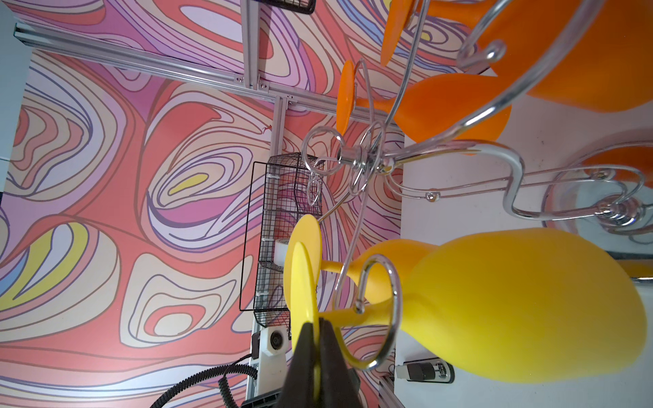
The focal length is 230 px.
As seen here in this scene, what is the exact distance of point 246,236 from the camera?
1.895 ft

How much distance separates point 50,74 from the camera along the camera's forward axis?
52.6 cm

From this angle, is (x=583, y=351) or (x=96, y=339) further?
(x=96, y=339)

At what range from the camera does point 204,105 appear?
0.61 m

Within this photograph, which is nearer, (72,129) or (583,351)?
(583,351)

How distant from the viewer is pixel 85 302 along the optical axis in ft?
1.69

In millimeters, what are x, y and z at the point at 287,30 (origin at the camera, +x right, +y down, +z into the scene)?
(-53, -331, 464)

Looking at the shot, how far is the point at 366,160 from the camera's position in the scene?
17.2 cm

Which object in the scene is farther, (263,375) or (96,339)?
(96,339)

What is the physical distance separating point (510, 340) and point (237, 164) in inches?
24.04

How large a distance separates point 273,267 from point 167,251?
0.856ft

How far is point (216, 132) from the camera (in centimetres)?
60.9

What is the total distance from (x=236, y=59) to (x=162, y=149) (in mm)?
278

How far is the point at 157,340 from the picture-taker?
547 mm

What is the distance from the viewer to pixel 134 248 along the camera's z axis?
546 mm

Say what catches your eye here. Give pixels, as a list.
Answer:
- bright yellow wine glass (512, 303)

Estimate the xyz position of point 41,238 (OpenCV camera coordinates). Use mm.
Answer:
(-599, 70, 504)

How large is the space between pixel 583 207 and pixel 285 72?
1.957 feet
